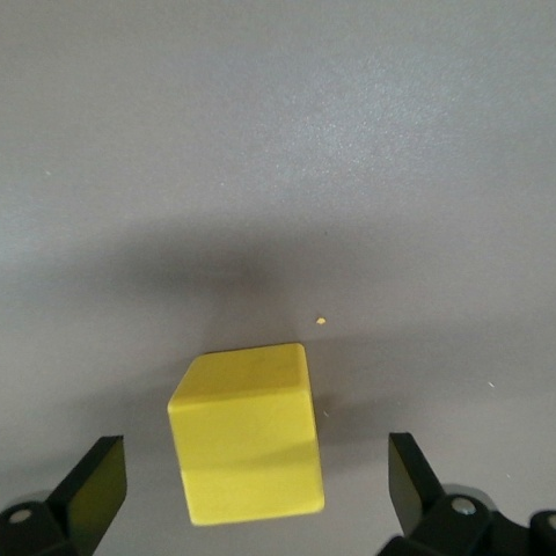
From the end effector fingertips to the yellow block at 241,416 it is 1.3 centimeters.
